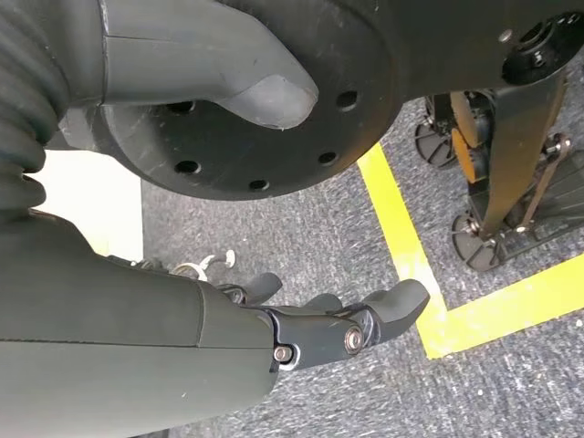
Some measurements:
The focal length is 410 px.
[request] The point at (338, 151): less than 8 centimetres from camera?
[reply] No.
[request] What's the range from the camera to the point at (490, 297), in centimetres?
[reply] 66.1 centimetres.
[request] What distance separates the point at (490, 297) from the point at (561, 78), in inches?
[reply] 18.6 inches.
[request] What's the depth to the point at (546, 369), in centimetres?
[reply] 58.9 centimetres.
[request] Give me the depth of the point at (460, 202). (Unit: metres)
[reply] 0.721 metres.
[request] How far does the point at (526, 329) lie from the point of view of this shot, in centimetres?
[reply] 61.5 centimetres.
